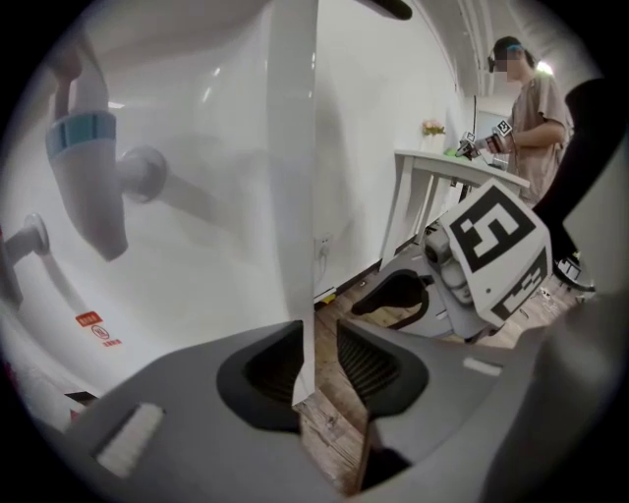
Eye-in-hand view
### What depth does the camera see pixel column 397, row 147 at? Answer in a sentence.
The distance between the camera and pixel column 397, row 147 comes out to 58.3 centimetres.

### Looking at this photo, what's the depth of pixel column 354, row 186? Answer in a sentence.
From where the picture was taken, pixel column 354, row 186 is about 51.4 centimetres away.

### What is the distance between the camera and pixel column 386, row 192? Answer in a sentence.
From the viewpoint of this photo, pixel column 386, row 192 is 67.2 centimetres away.

